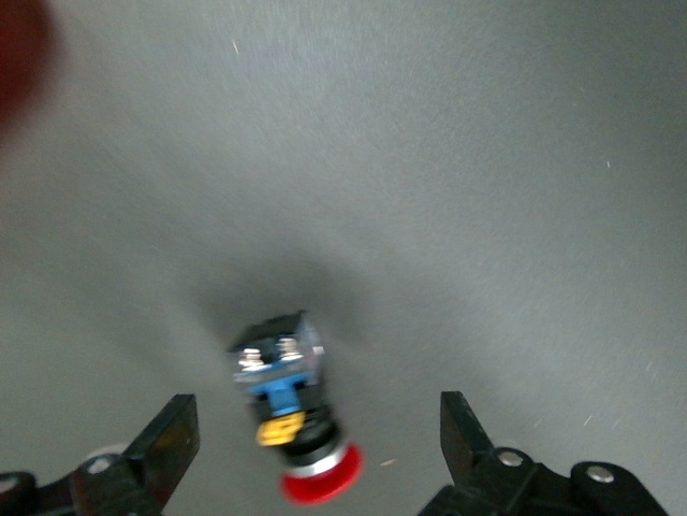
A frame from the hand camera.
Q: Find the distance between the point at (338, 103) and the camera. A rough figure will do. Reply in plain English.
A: In this image, the depth of the point at (338, 103) is roughly 0.18 meters.
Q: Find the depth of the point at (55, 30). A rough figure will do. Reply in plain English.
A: The depth of the point at (55, 30) is 0.18 meters.
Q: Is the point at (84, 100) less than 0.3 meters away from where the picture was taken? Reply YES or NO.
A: YES
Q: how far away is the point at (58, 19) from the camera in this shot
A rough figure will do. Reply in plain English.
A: From where the picture was taken, the point at (58, 19) is about 0.18 meters away.
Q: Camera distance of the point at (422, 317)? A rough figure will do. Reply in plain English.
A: Measured from the camera, the point at (422, 317) is 0.20 meters away.
